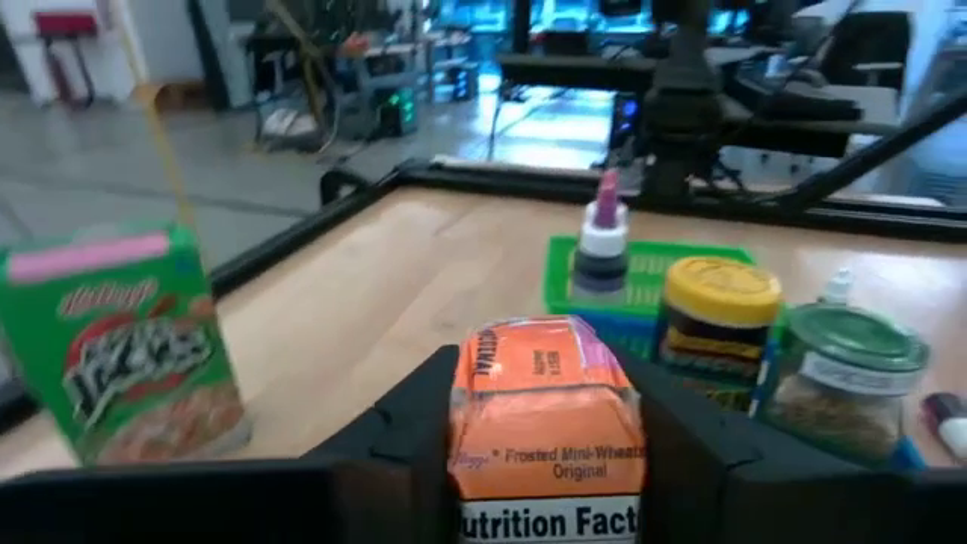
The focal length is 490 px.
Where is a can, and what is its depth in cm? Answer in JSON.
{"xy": [722, 293], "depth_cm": 20.5}
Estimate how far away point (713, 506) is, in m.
0.067
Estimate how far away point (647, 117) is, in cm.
56.9
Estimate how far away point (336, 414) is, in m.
0.297
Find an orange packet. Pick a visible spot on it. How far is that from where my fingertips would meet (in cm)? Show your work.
Where the fingertips would meet: at (533, 362), depth: about 11.0 cm
Orange packet: at (549, 463), depth: about 7.2 cm
Ahead = object depth - fingertip depth = 7.2 - 11.0 = -3.8 cm
Right of the fingertips: about -0.1 cm
Down from the fingertips: about 0.9 cm
Total distance = sqrt(ahead^2 + right^2 + down^2) = sqrt((-3.8)^2 + (-0.1)^2 + 0.9^2) = 3.9 cm
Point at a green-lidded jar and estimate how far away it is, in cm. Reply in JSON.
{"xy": [851, 363], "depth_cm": 16.7}
